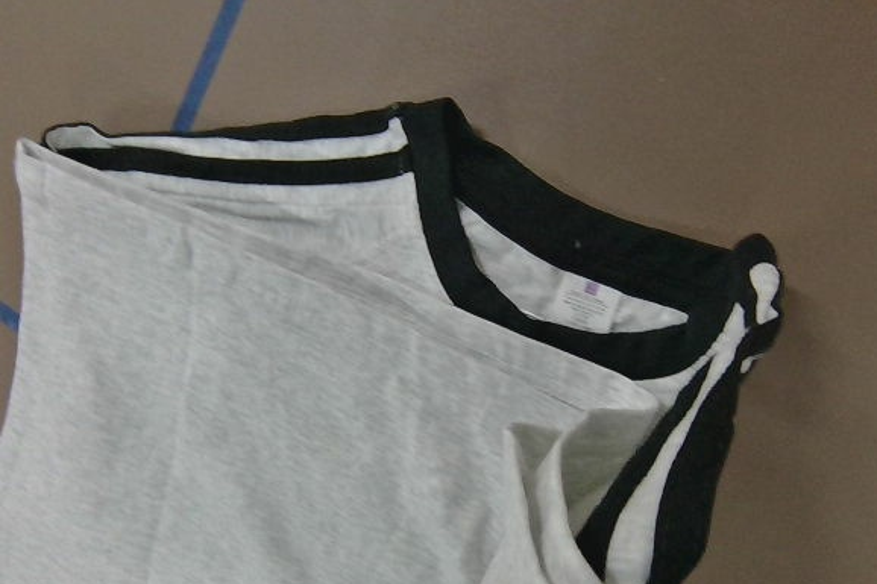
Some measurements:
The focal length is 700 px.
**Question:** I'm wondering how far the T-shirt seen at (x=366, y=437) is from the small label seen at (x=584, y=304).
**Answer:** 12 centimeters

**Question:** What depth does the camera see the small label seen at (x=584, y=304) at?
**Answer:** 30 centimeters

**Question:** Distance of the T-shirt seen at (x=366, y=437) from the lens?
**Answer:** 33 centimeters

